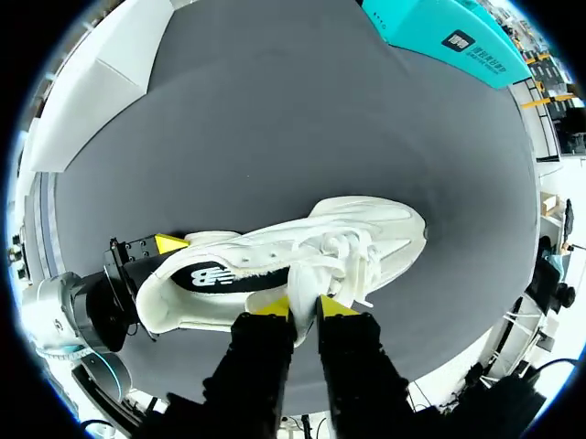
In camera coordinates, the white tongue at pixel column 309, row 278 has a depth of 11.3cm.
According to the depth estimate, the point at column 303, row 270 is 11.3cm from the camera.
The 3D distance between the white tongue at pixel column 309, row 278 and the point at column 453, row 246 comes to 27.0cm.
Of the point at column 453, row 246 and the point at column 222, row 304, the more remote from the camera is the point at column 453, row 246.
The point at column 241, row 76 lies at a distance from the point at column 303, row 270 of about 24.6cm.
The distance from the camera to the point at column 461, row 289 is 26.0cm.
